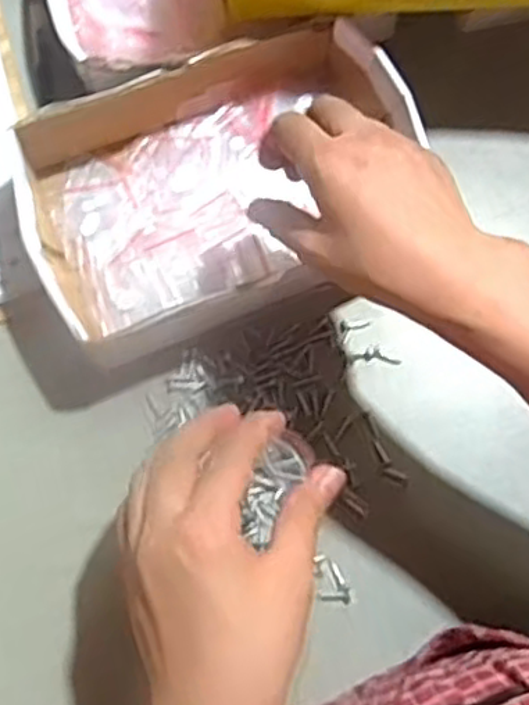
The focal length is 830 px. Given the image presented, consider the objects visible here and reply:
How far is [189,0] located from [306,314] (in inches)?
9.52

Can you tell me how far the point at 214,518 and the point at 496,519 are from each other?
0.220m

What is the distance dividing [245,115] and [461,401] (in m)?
0.239

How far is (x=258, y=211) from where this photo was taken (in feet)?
1.478

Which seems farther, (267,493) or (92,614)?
(92,614)

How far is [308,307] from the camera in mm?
547

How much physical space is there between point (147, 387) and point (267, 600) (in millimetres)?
195

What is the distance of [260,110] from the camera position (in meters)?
0.562

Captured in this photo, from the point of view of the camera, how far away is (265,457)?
0.417m

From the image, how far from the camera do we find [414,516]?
1.749 feet

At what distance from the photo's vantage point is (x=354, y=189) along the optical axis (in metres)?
0.386

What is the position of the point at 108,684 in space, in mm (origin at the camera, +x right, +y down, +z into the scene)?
(-89, 184, 498)

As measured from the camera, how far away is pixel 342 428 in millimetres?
537

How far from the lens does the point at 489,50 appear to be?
61.1 cm

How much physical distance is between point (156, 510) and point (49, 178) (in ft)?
0.864

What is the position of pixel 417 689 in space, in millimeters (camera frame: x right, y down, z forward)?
(71, 155, 425)

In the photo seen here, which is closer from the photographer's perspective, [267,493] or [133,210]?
[267,493]

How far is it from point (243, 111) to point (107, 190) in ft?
0.362

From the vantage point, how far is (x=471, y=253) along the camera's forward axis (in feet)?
1.252

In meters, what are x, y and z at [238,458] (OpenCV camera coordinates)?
(-0.013, 0.049, 0.405)
